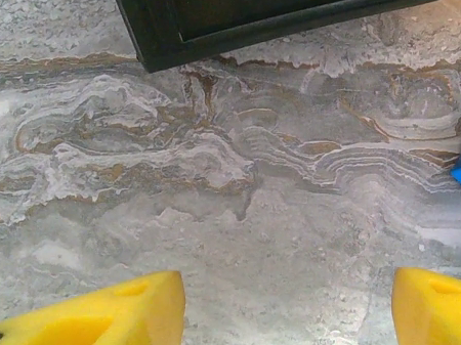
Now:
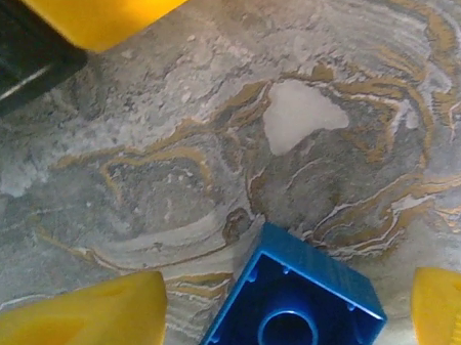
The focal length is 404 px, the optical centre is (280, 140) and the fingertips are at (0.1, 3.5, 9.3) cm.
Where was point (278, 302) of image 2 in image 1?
out of view
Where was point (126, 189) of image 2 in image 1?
[401, 89]
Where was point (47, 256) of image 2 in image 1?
[343, 117]
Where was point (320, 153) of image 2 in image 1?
out of view
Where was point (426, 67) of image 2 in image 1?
out of view
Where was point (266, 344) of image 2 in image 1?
out of view
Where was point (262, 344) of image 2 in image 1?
out of view
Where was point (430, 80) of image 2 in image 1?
out of view
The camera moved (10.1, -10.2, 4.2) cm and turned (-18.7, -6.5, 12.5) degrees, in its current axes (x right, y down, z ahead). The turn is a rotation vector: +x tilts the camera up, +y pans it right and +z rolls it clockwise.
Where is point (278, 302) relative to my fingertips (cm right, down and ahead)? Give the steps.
Same point in image 1: out of view, so can't triangulate
Depth by eye ≈ 9.0 cm
Right of the camera = (x - centre x) × depth / focal length = (278 - 280) × 9.0 / 404 = 0.0 cm
Down from the camera = (y - centre y) × depth / focal length = (302 - 140) × 9.0 / 404 = 3.6 cm
Offset = (right, down, depth) - fingertips = (0.0, 3.6, 9.0) - (0.1, 3.5, 9.3) = (-0.1, 0.1, -0.3) cm
Between the fingers? yes
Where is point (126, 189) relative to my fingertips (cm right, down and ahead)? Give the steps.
Same point in image 1: (401, 89)
Lens distortion: small
With the camera's turn undone = (401, 89) rotated by (18.7, 6.5, -12.5) degrees = (438, -97)
Parallax in x = 438 - 126 = 312 px
Pixels from centre = 438 - 280 = 158 px
Depth = (focal length × move right - pixels from centre × move ahead) / parallax = (404 × 10.1 - 158 × 4.2) / 312 = (4080.4 - 663.6) / 312 = 3416.8 / 312 = 11.0 cm
Right of the camera = (x - centre x) × depth / focal length = (126 - 280) × 11.0 / 404 = -4.2 cm
Down from the camera = (y - centre y) × depth / focal length = (189 - 140) × 11.0 / 404 = 1.3 cm
Offset = (right, down, depth) - fingertips = (-4.2, 1.3, 11.0) - (0.1, 3.5, 9.3) = (-4.3, -2.2, 1.7) cm
Between the fingers? no
